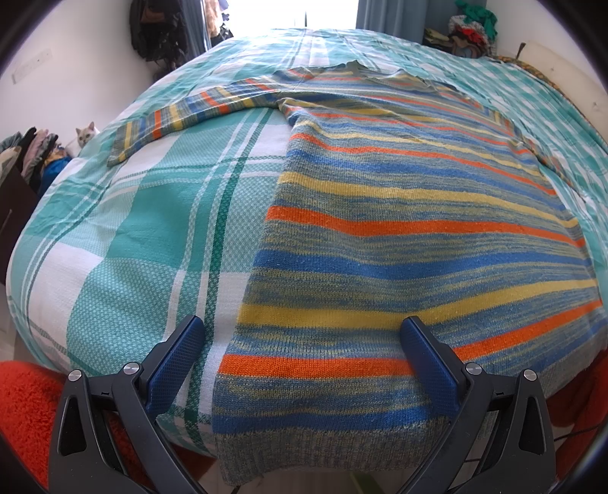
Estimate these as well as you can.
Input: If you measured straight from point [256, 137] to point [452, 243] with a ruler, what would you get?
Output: 17.6 centimeters.
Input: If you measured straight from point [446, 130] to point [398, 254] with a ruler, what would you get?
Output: 20.2 centimeters.
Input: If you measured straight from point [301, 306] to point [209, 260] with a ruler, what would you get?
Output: 5.8 centimeters.
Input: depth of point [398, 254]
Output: 11.8 centimeters.
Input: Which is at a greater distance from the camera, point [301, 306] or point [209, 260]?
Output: Point [209, 260].
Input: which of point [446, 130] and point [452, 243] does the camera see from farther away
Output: Point [446, 130].
